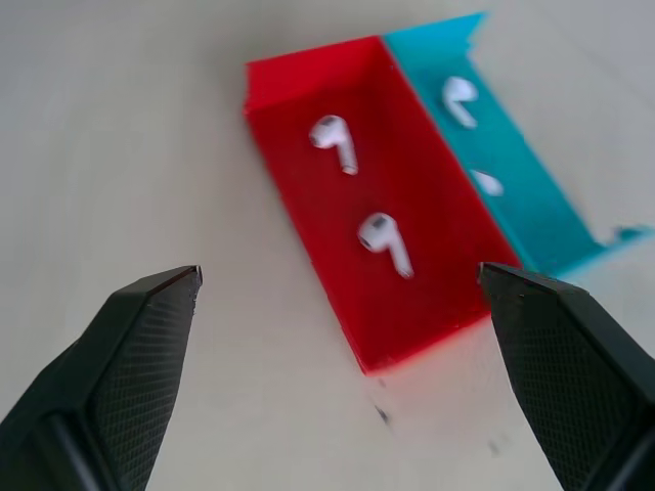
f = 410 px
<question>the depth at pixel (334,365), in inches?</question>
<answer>7.7 in or so.</answer>
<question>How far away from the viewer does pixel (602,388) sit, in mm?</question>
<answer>Pixel (602,388) sits about 61 mm away.</answer>
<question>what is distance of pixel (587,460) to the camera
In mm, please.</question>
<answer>63 mm or so.</answer>
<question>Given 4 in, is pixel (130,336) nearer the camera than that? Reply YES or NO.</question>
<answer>YES.</answer>
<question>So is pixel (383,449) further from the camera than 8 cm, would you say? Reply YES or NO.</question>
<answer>YES.</answer>
